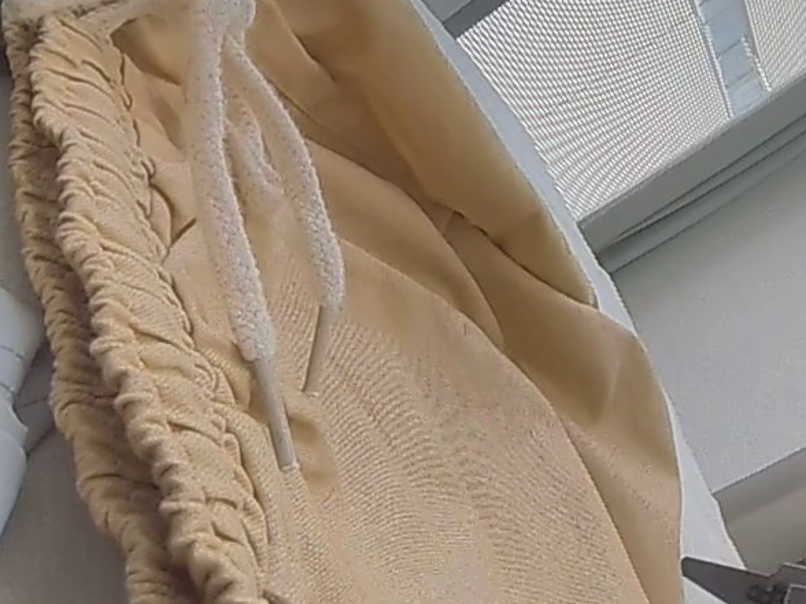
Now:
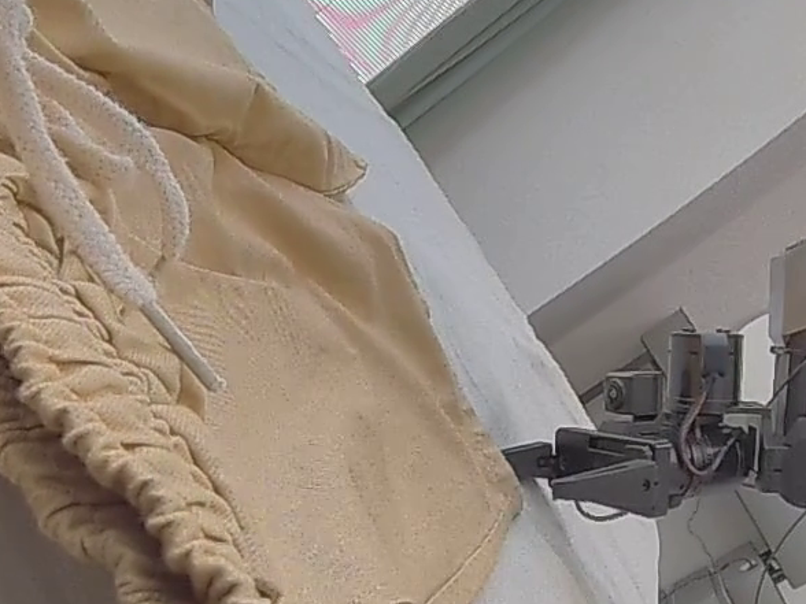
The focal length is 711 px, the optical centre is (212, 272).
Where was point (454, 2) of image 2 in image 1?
[667, 151]
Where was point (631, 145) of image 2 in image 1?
out of view
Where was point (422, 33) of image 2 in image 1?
[632, 182]
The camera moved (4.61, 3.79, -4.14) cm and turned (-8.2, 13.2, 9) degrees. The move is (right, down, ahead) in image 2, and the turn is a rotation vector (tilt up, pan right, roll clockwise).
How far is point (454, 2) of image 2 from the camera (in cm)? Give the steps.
Match in image 1: (667, 151)
Lens distortion: too large to triangulate
Depth ≈ 212.4 cm
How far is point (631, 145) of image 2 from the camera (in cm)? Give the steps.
Match in image 1: out of view, so can't triangulate
Depth ≈ 196.6 cm
